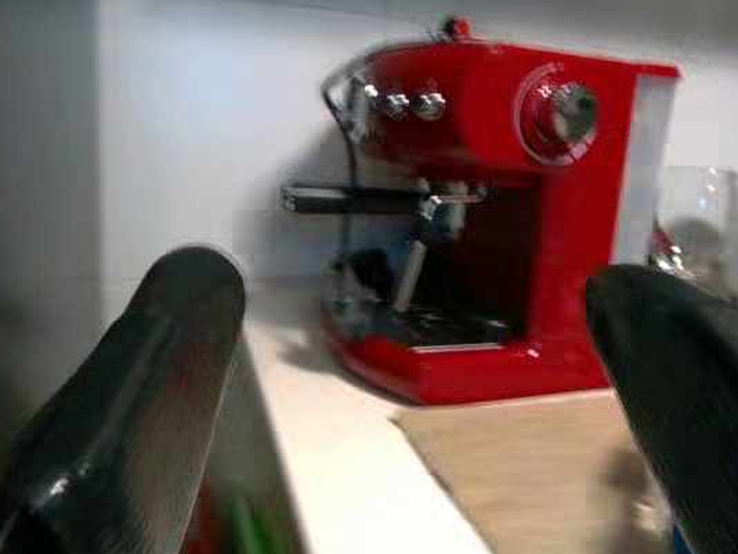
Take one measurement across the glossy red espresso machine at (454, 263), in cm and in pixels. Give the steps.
Actual size: about 26.4 cm
Edges: (424, 402), (504, 43)
Apparent size = sqrt((504 - 424)^2 + (402 - 43)^2) = 368 px
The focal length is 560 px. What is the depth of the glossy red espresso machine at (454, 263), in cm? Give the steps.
Depth = focal length * actual size / apparent size = 560 * 26.4 / 368 = 40.2 cm
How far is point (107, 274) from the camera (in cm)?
54.1
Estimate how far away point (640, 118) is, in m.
0.438
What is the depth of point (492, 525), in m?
0.286
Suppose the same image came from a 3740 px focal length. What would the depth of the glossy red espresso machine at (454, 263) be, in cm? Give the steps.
Depth = focal length * actual size / apparent size = 3740 * 26.4 / 368 = 268.3 cm
